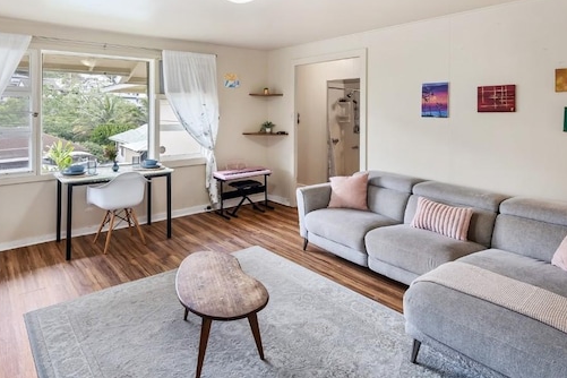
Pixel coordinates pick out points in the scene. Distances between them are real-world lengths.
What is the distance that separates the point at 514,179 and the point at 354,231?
150 centimetres

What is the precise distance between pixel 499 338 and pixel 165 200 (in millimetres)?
4295

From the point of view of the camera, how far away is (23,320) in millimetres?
2607

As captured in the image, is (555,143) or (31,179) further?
(31,179)

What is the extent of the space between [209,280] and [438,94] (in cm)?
297

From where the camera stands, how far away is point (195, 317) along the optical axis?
267cm

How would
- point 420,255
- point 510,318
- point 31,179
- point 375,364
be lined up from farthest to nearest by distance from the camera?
point 31,179
point 420,255
point 375,364
point 510,318

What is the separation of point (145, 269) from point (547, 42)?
3983 millimetres

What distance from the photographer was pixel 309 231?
390 cm

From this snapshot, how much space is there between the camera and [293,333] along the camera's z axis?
250 cm

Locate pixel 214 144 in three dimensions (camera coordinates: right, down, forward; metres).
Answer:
(-1.01, -0.66, 5.38)

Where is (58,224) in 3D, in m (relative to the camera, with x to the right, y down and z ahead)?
(-2.49, 0.39, 4.07)

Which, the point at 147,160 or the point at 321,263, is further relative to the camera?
the point at 147,160

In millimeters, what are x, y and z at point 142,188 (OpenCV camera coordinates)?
(-1548, -10, 4037)

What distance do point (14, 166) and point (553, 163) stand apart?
17.3 feet

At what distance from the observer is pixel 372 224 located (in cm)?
346

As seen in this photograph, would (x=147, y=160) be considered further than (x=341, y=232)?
Yes

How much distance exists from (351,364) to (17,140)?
4059 millimetres

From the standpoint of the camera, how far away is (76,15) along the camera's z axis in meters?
3.53

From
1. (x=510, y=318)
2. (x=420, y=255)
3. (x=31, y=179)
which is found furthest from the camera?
(x=31, y=179)

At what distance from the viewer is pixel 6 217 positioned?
393cm

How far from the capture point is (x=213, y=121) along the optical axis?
5.29m

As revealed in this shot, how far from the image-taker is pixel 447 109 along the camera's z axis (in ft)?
12.4
